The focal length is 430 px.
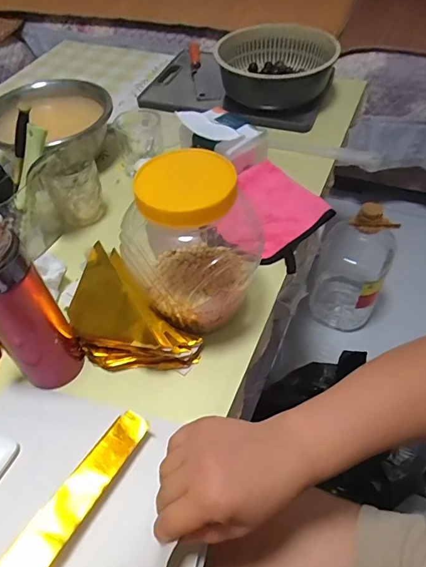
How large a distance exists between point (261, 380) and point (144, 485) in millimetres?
451

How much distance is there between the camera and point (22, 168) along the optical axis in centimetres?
55.5

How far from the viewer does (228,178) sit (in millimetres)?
414

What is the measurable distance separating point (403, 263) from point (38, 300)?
3.395 feet

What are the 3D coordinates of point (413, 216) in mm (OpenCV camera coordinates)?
(607, -203, 1313)

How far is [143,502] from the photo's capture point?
398mm

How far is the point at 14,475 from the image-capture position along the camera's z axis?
0.415 meters

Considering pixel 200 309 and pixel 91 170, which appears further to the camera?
pixel 91 170

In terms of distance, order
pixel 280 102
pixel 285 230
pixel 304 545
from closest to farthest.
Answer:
1. pixel 304 545
2. pixel 285 230
3. pixel 280 102

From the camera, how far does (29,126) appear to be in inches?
21.16

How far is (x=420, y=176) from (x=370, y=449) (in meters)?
1.113

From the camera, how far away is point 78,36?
1.397m

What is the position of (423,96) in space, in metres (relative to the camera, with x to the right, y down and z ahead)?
(0.522, -0.463, 1.082)

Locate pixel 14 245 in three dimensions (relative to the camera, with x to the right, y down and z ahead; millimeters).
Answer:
(-169, -32, 357)

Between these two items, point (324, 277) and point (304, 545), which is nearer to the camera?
point (304, 545)

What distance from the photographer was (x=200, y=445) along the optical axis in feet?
1.037

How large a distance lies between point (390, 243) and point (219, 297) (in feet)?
2.425

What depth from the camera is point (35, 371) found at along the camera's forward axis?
45.2 cm

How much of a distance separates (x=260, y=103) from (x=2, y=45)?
1.113 meters

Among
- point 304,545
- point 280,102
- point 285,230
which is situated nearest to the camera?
point 304,545

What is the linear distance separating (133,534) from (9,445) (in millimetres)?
149

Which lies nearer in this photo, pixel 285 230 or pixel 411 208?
pixel 285 230

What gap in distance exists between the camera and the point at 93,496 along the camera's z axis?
1.217 feet
